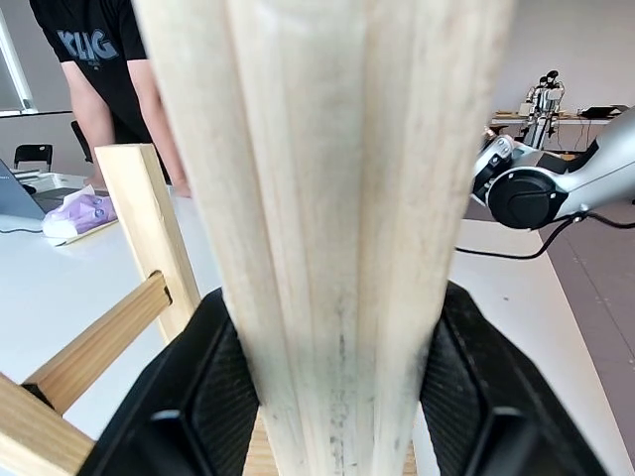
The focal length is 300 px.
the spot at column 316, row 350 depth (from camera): 0.065 m
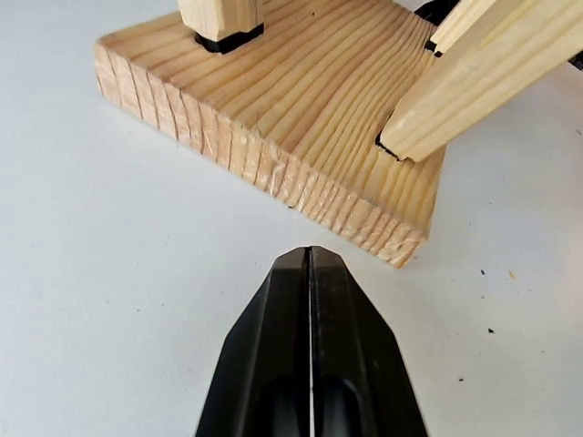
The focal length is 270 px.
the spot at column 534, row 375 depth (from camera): 0.117 m
